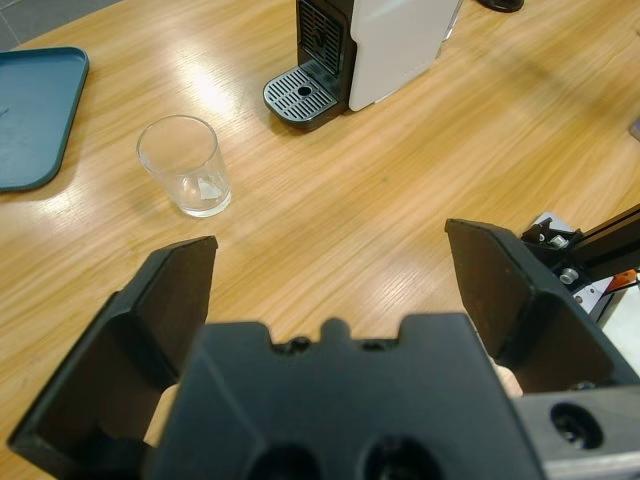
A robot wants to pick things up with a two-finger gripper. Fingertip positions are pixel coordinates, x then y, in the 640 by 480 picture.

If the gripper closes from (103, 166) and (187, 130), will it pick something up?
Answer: No

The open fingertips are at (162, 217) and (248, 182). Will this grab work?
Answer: No

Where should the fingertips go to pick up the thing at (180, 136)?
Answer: [[142, 177], [227, 145]]

